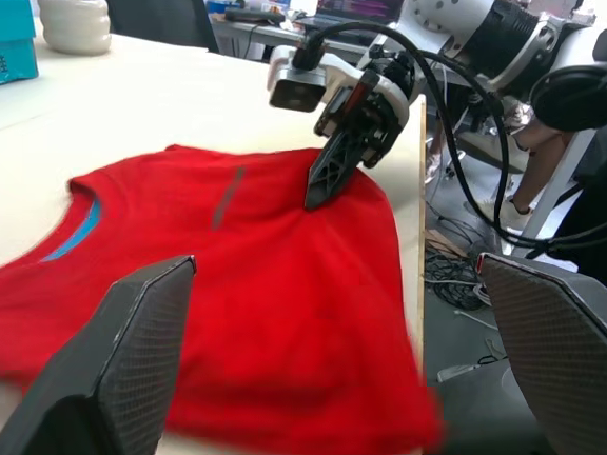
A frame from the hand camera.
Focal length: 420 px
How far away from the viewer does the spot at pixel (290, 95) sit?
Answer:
307 mm.
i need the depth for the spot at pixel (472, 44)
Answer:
Looks like 325 mm.
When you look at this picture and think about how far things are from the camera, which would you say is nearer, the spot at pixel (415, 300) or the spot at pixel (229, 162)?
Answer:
That's the spot at pixel (415, 300).
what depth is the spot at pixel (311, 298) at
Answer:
Looks like 216 mm.
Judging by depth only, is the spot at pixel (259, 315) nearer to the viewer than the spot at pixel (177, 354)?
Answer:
Nope
